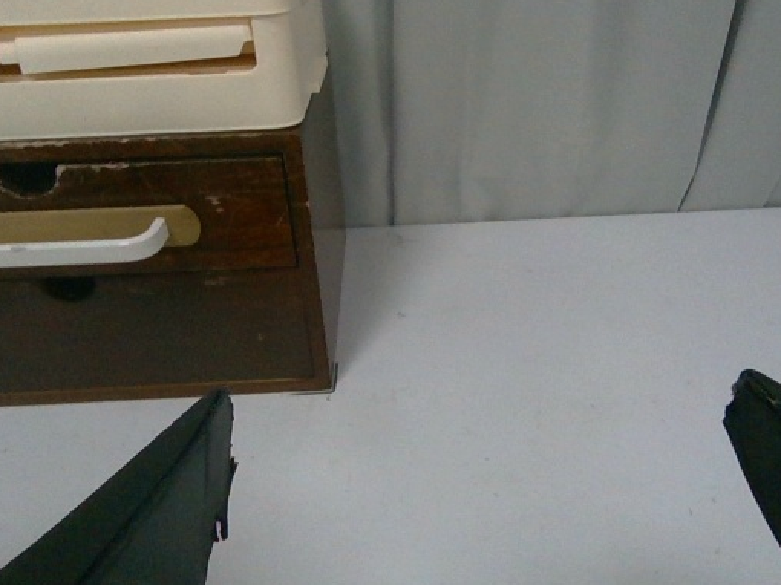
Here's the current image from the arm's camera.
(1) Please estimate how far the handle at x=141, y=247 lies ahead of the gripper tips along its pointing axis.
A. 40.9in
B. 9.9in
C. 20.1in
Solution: B.
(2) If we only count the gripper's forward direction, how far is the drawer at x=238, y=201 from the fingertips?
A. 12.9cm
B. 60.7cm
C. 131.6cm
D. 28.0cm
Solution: D.
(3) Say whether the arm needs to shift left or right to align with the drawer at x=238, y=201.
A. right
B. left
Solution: B.
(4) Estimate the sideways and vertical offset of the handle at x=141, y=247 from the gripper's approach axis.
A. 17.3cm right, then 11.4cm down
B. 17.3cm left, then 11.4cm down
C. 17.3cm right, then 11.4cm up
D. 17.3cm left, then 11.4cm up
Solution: B.
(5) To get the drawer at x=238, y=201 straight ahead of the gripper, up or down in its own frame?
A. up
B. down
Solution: B.
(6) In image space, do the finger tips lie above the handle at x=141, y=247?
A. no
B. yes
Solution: A.
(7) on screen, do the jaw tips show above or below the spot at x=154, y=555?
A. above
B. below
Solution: A.
